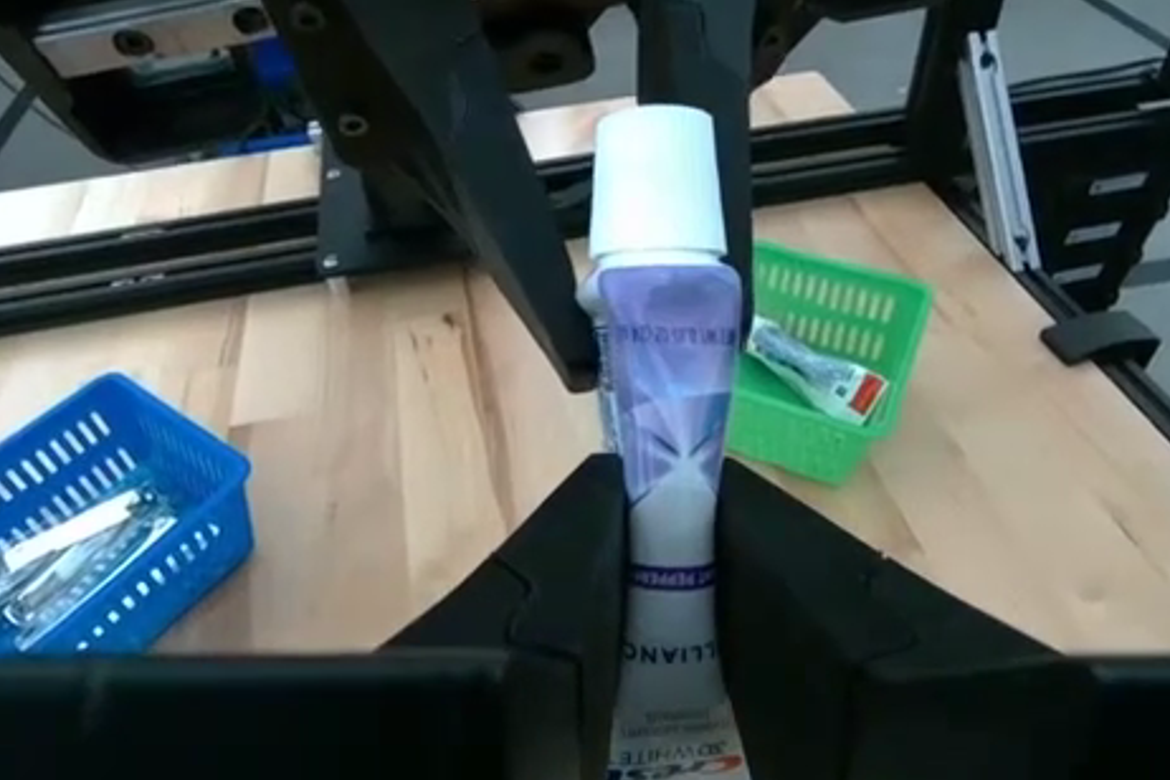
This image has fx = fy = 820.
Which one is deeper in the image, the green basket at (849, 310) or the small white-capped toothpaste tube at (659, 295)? The green basket
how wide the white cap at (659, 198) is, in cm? Roughly 1.5 centimeters
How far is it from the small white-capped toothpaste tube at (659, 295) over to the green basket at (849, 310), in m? Roughly 0.376 meters
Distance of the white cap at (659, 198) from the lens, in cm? Roughly 9.4 centimeters
